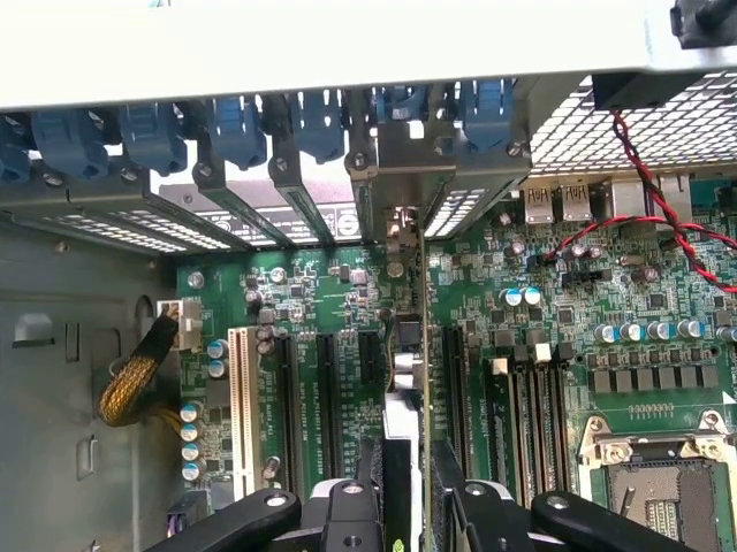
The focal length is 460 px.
1. Find the depth of the spot at (x=86, y=181). Use cm.
About 11.9 cm from the camera.
2. Give me the range from the camera to the spot at (x=578, y=382). Use cm.
Close to 22.1 cm.
3. Find the distance between the spot at (x=52, y=522) and the camera. Use cm.
Maybe 14.5 cm.
4. What's the range from the camera to the spot at (x=647, y=309) in cm?
22.3 cm or so.
5. Okay, the spot at (x=676, y=208) versus the spot at (x=598, y=129): which one's closer to the camera?
The spot at (x=598, y=129), it seems.
6. Distance of the spot at (x=52, y=522) relative to the spot at (x=86, y=181) in cm?
The distance is about 11.2 cm.
7. Is it more than 38 cm from the camera to the spot at (x=192, y=505)?
no
